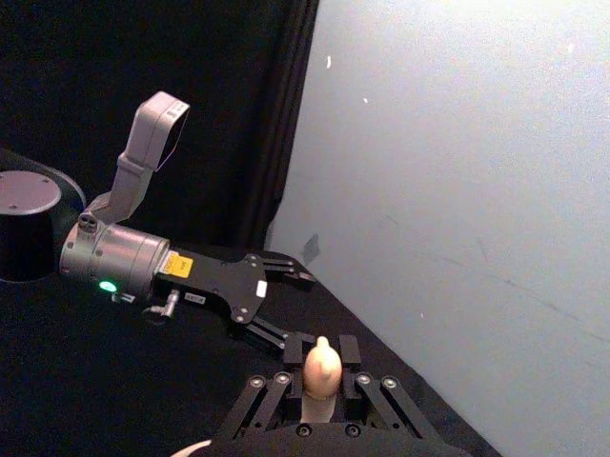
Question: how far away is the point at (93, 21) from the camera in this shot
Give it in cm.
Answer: 74.1 centimeters

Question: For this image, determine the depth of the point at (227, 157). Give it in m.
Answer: 0.949 meters

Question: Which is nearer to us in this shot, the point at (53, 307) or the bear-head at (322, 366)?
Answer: the bear-head at (322, 366)

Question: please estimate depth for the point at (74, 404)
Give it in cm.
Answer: 33.0 centimeters

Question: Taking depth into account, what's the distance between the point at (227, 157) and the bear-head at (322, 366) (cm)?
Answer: 86.3 centimeters

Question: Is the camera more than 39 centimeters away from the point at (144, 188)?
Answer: no

